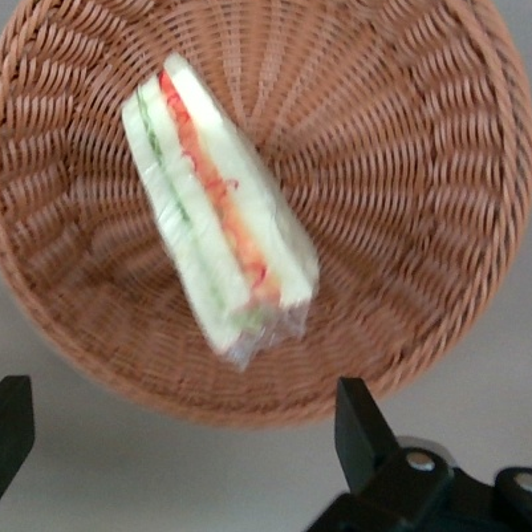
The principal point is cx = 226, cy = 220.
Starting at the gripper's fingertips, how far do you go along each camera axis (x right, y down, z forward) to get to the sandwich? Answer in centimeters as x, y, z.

(0.7, -5.5, 6.5)

